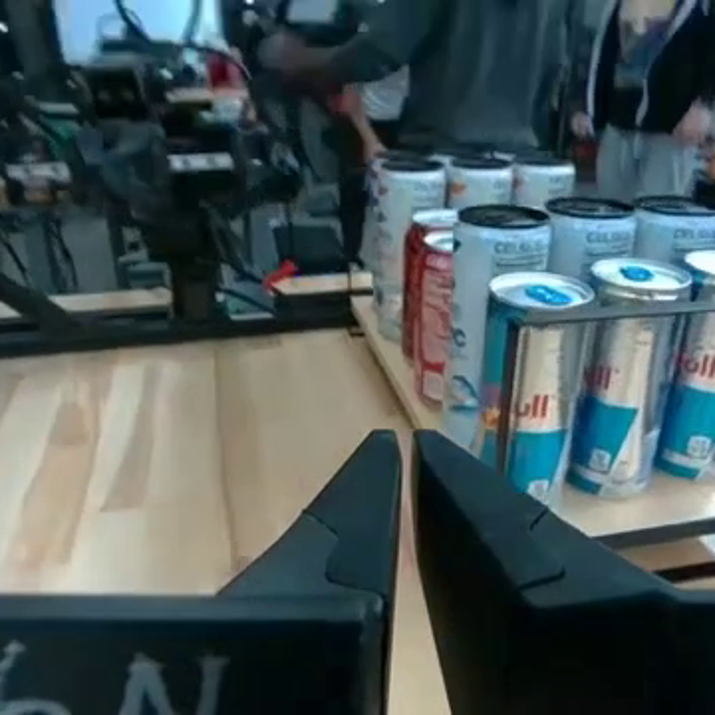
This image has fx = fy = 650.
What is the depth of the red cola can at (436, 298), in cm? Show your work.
True size ≈ 12.6 cm
Edge pixels: (427, 403), (442, 231)
Apparent size = √((442 - 427)² + (403 - 231)²) = 173 px
Depth = focal length × true size / apparent size = 650 × 12.6 / 173 = 47.3 cm
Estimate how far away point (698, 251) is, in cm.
38.1
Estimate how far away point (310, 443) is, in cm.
52.4
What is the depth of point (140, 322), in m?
0.713
